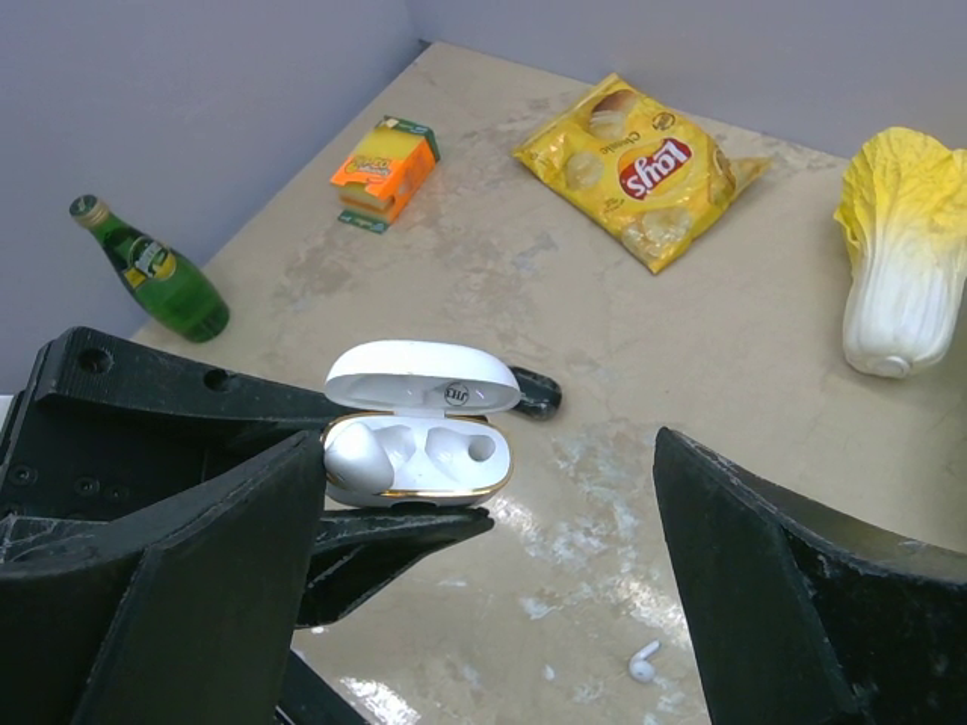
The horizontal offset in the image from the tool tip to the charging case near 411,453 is 2.1 centimetres to the left.
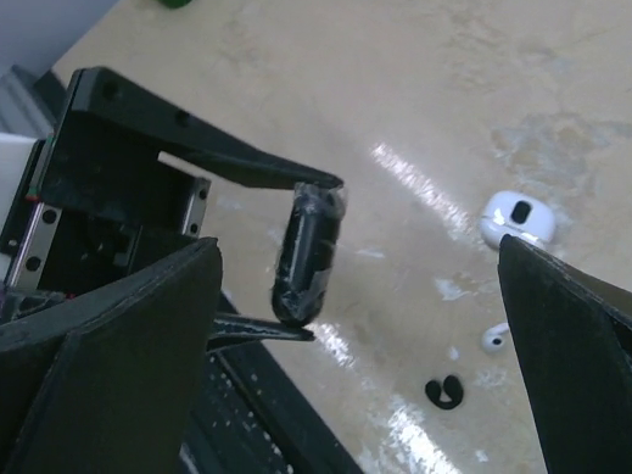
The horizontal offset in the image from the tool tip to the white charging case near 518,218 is 11.6 centimetres to the right.
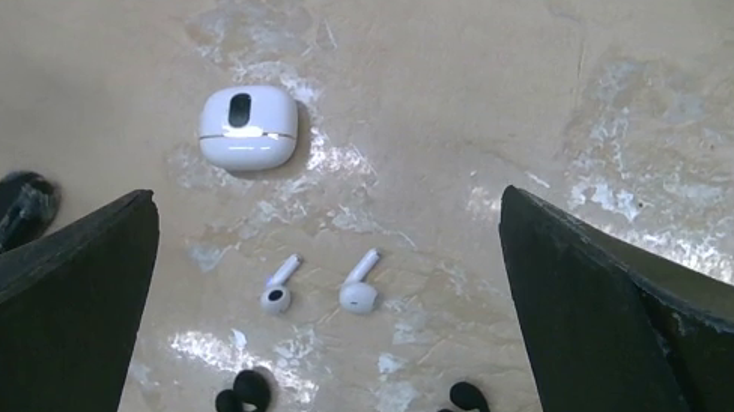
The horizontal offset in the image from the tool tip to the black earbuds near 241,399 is 4.2 centimetres to the left.
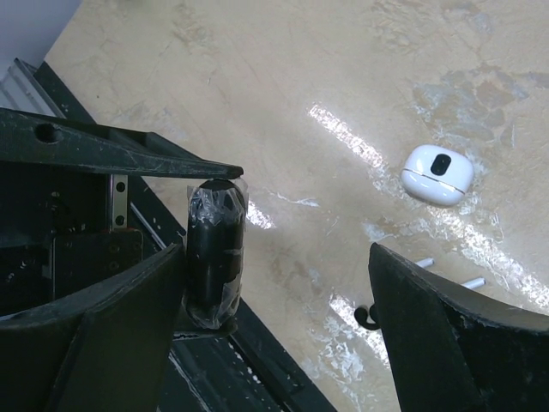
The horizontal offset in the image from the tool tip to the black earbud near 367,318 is 7.8 centimetres to the right.
